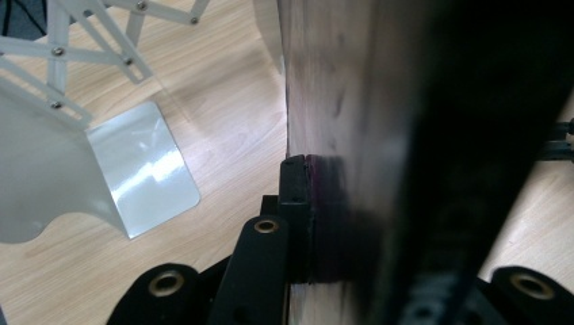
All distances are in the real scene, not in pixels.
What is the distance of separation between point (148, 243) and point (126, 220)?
34 millimetres

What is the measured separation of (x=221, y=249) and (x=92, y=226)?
0.14 m

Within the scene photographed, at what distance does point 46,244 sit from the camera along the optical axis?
0.994ft

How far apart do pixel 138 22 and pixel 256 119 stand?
147 mm

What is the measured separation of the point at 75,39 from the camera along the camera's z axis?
35.3 cm

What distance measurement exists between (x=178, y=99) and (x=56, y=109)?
11.6cm

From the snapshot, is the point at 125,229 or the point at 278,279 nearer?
the point at 278,279

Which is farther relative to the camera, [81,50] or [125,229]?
[125,229]

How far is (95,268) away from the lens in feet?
0.98

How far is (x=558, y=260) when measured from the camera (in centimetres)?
31.3

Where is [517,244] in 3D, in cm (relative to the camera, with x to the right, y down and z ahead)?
(24.9, 8.8, 31.5)

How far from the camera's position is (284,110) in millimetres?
345

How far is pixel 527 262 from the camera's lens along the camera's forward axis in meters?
0.31

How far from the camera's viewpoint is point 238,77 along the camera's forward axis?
353 mm

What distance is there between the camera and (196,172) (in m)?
0.32

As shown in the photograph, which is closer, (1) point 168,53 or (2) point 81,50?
(2) point 81,50

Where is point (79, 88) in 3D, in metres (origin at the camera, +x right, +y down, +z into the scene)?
(-0.244, -0.087, 0.342)

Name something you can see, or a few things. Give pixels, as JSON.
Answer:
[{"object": "magazine", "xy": [352, 122]}]
